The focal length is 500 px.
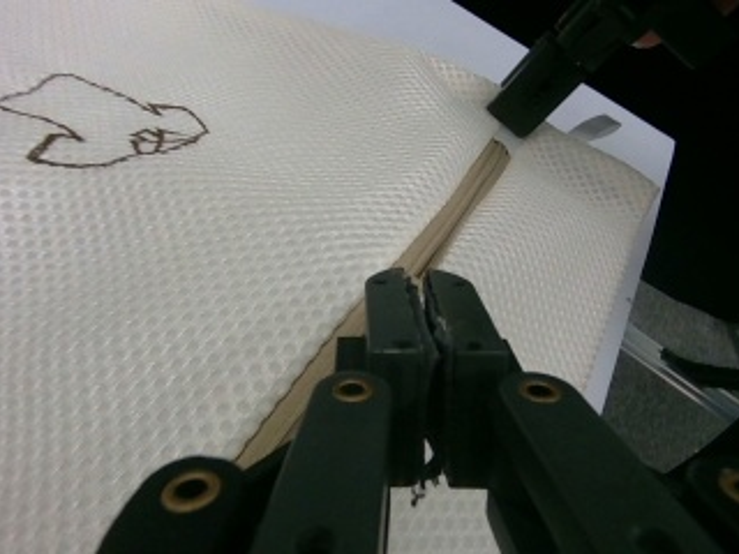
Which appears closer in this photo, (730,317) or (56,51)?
(56,51)

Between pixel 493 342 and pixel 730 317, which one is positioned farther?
pixel 730 317

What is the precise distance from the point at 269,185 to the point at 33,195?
0.283ft

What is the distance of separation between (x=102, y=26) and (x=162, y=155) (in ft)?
0.310

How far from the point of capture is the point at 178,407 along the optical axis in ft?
0.487

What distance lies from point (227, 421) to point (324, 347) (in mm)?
39

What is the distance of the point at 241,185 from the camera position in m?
0.213

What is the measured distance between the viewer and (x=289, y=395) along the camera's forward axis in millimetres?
154

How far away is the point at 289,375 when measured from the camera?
0.526 feet

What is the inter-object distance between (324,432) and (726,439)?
0.435m

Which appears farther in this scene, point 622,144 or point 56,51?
point 622,144

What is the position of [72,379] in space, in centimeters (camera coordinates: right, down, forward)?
(-8.9, 3.1, 15.0)

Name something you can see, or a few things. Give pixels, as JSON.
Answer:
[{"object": "mesh bag", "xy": [172, 301]}]

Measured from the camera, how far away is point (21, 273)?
0.539 ft

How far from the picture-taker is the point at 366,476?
2.12 inches

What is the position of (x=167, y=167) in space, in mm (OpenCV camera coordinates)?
(-84, -46, 209)

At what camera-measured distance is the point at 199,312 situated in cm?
17.0

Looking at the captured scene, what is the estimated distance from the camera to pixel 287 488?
0.170 feet
